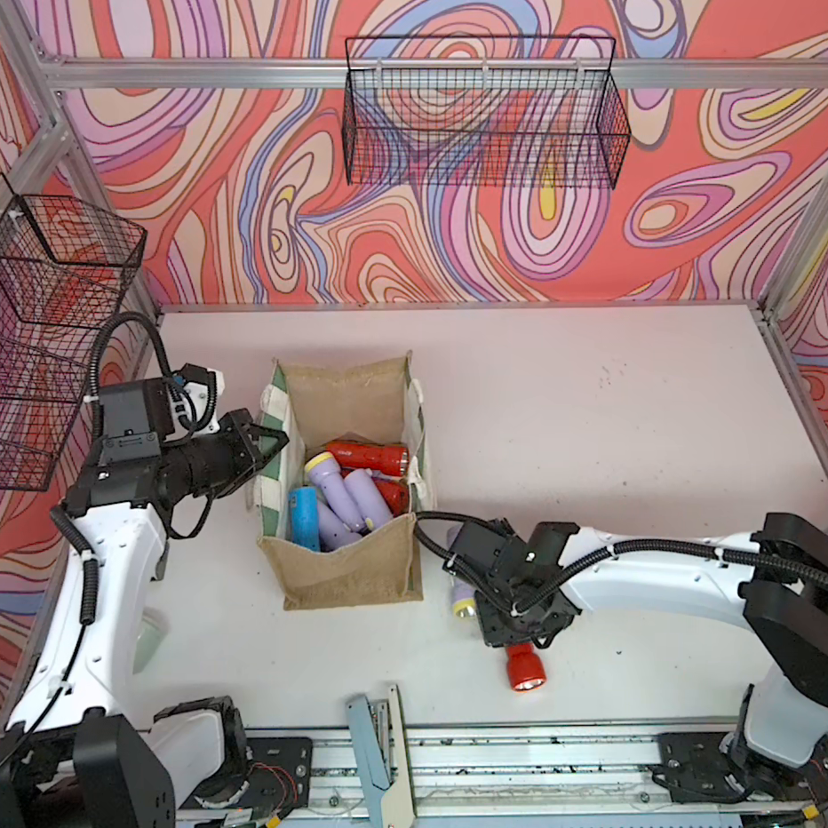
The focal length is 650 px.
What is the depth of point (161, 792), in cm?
44.0
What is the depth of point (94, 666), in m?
0.429
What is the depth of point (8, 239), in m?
0.803
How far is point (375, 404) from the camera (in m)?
0.889
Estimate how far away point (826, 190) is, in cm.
106.3
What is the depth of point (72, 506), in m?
0.535
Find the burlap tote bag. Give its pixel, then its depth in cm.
(342, 505), 89.7 cm
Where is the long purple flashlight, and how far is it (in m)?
(357, 491), 0.886 m
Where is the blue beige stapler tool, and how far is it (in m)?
(379, 725), 0.762 m
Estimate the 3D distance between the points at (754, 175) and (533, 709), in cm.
86.9
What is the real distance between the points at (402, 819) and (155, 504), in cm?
43.6
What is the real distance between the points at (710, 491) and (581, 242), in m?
0.475
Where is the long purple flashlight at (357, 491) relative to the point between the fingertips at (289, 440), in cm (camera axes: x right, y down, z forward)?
7.3, 8.0, 9.1
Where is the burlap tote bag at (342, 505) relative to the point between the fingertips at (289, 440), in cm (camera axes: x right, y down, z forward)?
5.1, 10.1, 10.2
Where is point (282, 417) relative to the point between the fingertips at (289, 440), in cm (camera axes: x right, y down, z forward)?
-1.4, -2.6, 2.1
